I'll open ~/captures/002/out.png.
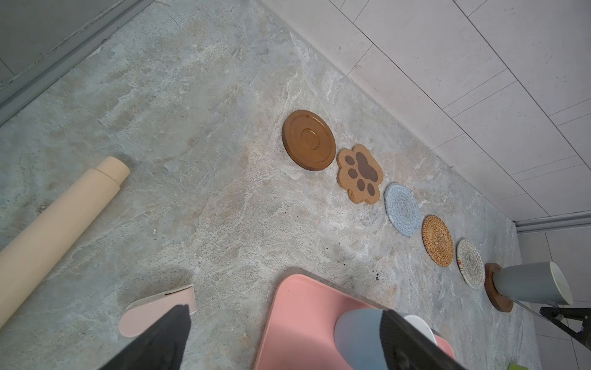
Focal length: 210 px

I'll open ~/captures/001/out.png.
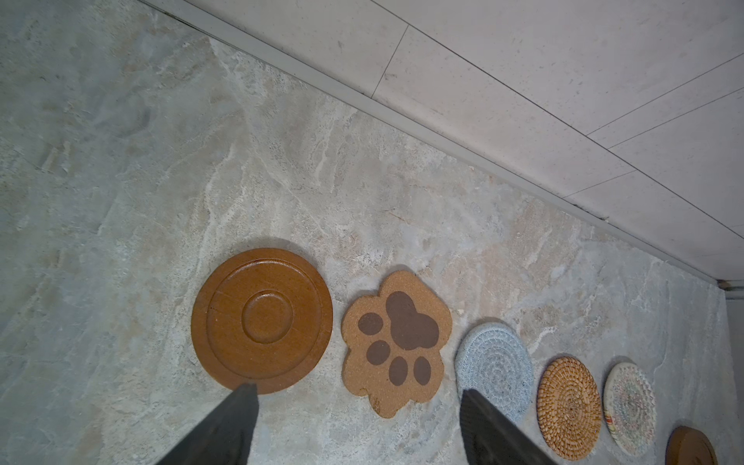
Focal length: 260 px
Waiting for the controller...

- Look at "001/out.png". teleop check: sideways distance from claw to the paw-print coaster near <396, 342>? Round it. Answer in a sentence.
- With respect to the gripper tips, the lateral displacement of the paw-print coaster near <396, 342> is 3 cm to the right.
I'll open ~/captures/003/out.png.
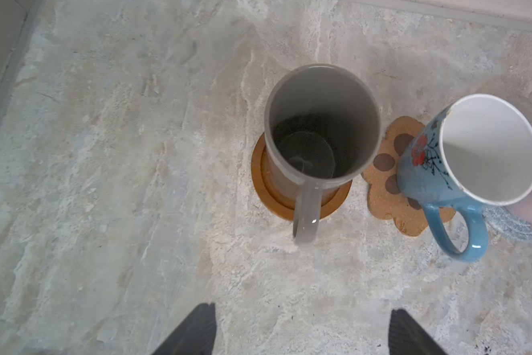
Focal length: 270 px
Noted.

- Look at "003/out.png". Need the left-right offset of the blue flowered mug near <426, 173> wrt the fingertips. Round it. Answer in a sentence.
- The left-right offset of the blue flowered mug near <426, 173> with respect to the end effector is 10 cm to the right.
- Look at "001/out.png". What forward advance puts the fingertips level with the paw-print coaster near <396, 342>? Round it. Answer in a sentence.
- The fingertips would draw even with the paw-print coaster near <396, 342> after a forward move of 12 cm.
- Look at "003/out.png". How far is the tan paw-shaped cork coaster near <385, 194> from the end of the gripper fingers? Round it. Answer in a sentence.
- The tan paw-shaped cork coaster near <385, 194> sits 22 cm from the gripper's fingertips.
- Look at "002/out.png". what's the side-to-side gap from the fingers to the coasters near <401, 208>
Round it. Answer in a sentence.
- The left/right gap between the gripper fingers and the coasters near <401, 208> measures 24 cm to the right.
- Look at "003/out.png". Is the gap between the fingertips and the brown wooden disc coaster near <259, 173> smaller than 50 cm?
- yes
